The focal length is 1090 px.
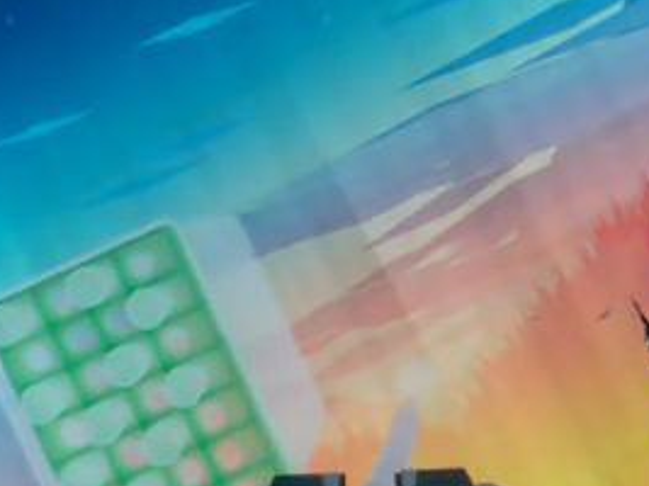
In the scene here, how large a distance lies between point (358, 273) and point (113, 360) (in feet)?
0.538

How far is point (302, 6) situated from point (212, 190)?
10.6 cm

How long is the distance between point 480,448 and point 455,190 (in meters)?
0.134

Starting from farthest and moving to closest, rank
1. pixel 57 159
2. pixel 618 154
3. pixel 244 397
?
pixel 57 159
pixel 618 154
pixel 244 397

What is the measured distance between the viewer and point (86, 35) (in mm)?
575

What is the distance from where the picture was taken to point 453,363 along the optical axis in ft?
1.860

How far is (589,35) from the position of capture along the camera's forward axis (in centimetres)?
54.3

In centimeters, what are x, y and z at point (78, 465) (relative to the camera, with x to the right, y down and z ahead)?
(-9.8, 8.9, 45.1)

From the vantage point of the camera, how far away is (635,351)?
554 mm

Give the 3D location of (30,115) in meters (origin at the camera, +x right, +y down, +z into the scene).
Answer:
(-0.154, -0.067, 0.583)

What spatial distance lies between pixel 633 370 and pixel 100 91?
0.310m

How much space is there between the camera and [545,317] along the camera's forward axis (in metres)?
0.559

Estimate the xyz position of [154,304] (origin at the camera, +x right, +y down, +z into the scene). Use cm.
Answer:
(-6.8, 2.5, 44.2)

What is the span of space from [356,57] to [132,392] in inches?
8.36

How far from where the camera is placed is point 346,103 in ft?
1.842

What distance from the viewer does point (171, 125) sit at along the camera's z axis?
574mm

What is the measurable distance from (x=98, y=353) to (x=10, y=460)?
0.156 m

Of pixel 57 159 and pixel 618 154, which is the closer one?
pixel 618 154

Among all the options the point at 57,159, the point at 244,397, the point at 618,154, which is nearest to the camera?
the point at 244,397

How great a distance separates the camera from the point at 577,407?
561mm

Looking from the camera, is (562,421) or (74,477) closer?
(74,477)

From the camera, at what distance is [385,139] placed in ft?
1.839
